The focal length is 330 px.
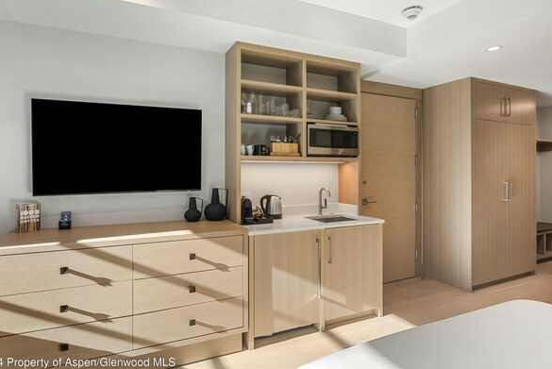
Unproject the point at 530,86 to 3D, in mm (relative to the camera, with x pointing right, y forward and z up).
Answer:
(2964, 3861, 1144)

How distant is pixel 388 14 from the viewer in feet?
8.95

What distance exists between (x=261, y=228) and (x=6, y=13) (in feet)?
7.32

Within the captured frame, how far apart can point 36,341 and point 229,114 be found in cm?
199

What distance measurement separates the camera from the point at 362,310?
287cm

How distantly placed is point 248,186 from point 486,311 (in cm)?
203

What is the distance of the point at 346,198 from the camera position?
3349 mm

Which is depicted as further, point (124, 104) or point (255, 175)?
point (255, 175)

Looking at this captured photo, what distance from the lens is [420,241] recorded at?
403 centimetres

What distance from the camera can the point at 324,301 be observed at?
8.81ft

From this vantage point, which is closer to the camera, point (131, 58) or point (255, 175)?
point (131, 58)

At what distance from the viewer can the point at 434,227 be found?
392 centimetres

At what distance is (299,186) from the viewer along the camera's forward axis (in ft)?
10.7

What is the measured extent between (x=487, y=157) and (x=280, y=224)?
100.0 inches

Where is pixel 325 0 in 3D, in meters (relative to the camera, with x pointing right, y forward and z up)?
(0.37, 2.50, 1.41)

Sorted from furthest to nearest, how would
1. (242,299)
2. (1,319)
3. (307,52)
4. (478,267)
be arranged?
(478,267)
(307,52)
(242,299)
(1,319)

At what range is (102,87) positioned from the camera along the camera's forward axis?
2461 millimetres

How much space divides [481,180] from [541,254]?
2.25 metres

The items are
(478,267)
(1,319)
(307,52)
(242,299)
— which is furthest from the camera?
(478,267)

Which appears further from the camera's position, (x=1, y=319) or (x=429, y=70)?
(x=429, y=70)

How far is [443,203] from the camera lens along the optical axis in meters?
3.82

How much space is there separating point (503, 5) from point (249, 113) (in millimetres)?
1936

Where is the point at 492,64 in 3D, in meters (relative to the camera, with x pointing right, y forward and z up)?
(1.99, 3.05, 1.11)
